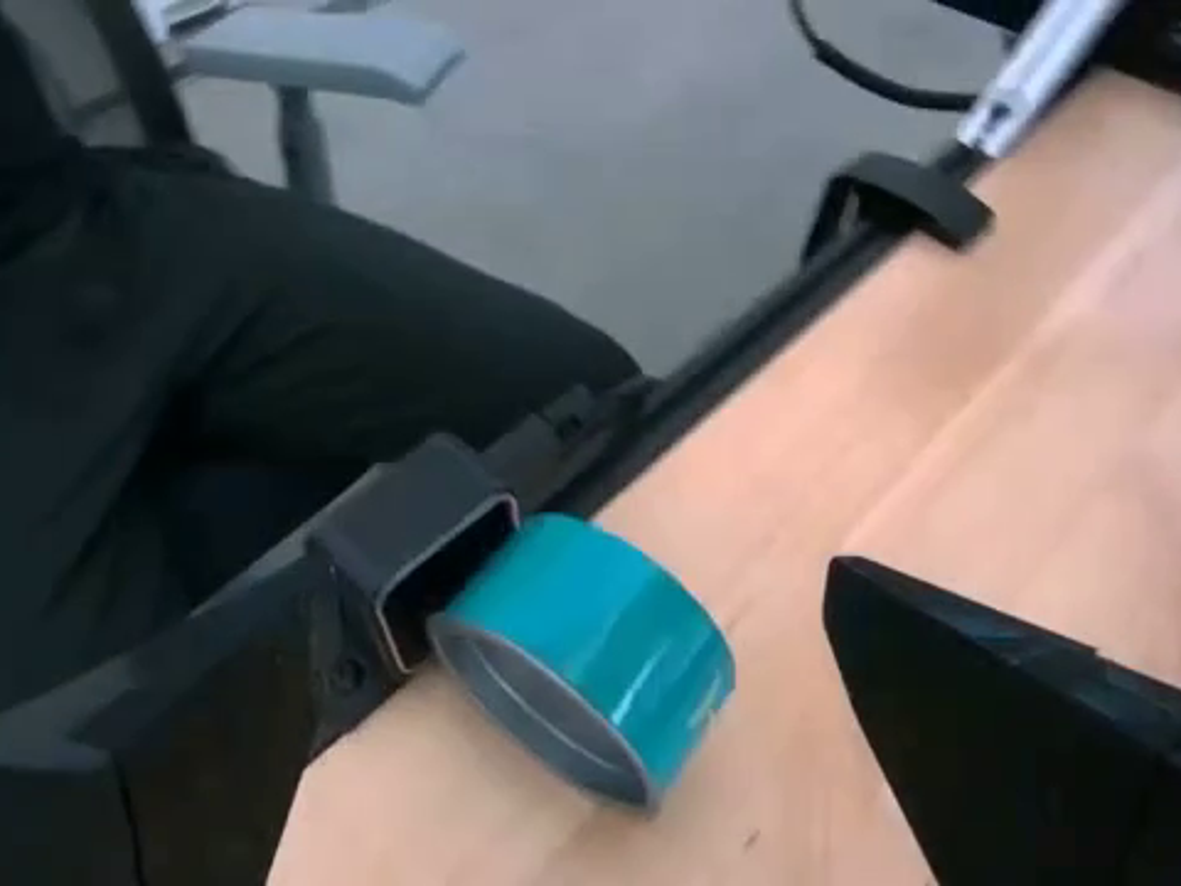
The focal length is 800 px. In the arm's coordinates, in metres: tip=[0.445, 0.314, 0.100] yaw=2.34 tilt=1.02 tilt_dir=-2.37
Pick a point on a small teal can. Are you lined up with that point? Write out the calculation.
Small teal can: pixel (576, 638)
Spot straight below the gripper: (561, 798)
Error right in the picture ≈ 0.002 m
Error up in the picture ≈ 0.018 m
Picture right, in the arm's axes = (cos(yaw), sin(yaw)) = (cos(2.34), sin(2.34)) = (-0.696, 0.718)
Picture up, in the arm's axes = (-sin(yaw), cos(yaw)) = (-0.718, -0.696)
Move = error right × picture right + error up × picture up = 0.002 × (-0.696, 0.718) + 0.018 × (-0.718, -0.696) = (-0.014, -0.011) m
New position = tip + move = (0.445, 0.314) + (-0.014, -0.011) = (0.431, 0.303) m
Length of the move = √((-0.014)² + (-0.011)²) = 0.018 m
Lined up (within 0.02 m)? 0.018 < 0.02, so yes
